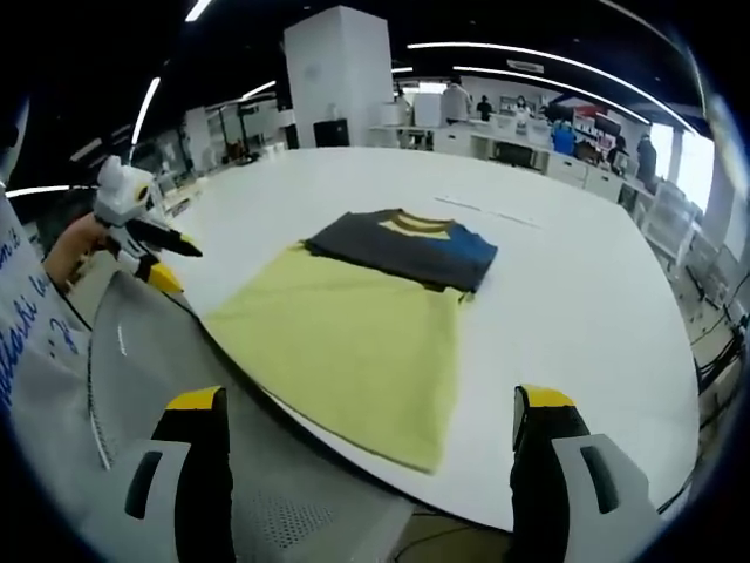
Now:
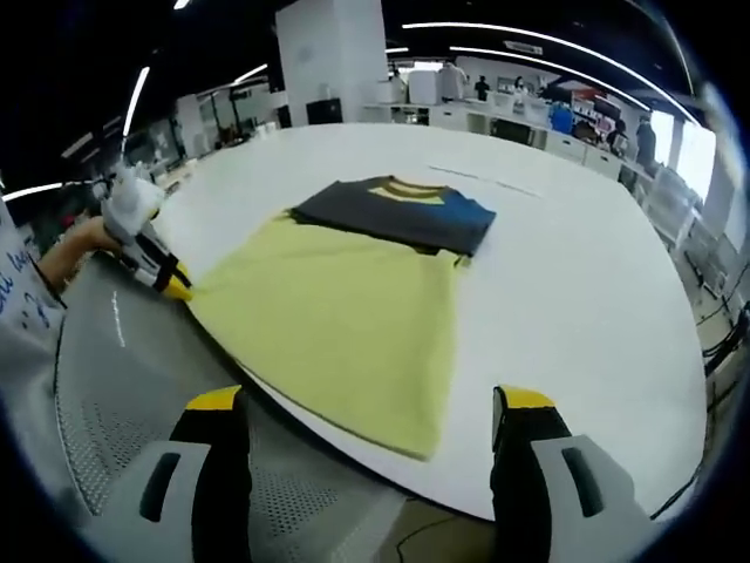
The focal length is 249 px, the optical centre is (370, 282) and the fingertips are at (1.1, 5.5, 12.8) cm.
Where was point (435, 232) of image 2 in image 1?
[441, 269]
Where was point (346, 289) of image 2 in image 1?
[360, 322]
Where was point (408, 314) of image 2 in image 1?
[416, 348]
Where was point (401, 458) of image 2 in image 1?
[409, 471]
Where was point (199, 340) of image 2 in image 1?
[218, 361]
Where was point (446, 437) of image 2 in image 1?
[449, 456]
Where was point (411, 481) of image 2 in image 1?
[419, 491]
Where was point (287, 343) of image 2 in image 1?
[306, 370]
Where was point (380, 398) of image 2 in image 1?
[390, 420]
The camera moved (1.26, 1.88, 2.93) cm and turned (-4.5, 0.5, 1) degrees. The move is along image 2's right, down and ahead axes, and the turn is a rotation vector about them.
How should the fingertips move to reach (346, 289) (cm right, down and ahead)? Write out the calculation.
Match in image 1: (360, 322)
Lens distortion: too large to triangulate
Depth ~ 28.1 cm
Right of the camera = (x - centre x) * depth / focal length = (346 - 370) * 28.1 / 249 = -2.7 cm
Down from the camera = (y - centre y) * depth / focal length = (289 - 282) * 28.1 / 249 = 0.8 cm
Offset = (right, down, depth) - fingertips = (-2.7, 0.8, 28.1) - (1.1, 5.5, 12.8) = (-3.8, -4.7, 15.3) cm
Is that point where the fingertips would close? no
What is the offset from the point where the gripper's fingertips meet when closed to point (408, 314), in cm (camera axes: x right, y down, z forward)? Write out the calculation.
Match in image 1: (416, 348)
Lens distortion: too large to triangulate
Depth ~ 24.6 cm
Right of the camera = (x - centre x) * depth / focal length = (408 - 370) * 24.6 / 249 = 3.8 cm
Down from the camera = (y - centre y) * depth / focal length = (314 - 282) * 24.6 / 249 = 3.2 cm
Offset = (right, down, depth) - fingertips = (3.8, 3.2, 24.6) - (1.1, 5.5, 12.8) = (2.7, -2.3, 11.8) cm
Is that point where the fingertips would close? no
